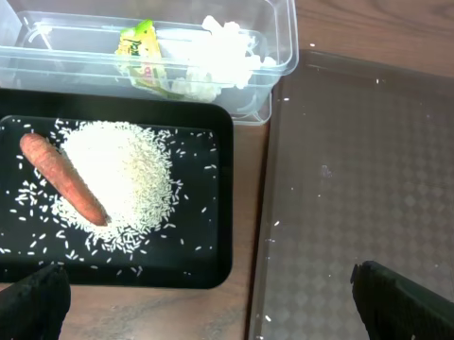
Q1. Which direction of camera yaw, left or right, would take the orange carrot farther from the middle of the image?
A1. right

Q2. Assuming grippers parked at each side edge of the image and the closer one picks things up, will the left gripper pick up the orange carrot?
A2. yes

